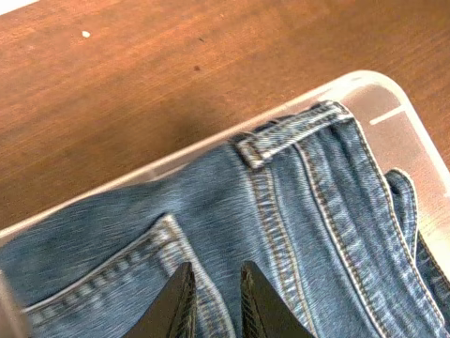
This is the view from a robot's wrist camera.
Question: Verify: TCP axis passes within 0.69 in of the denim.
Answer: No.

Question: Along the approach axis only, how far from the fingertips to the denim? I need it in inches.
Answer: 2.5 in.

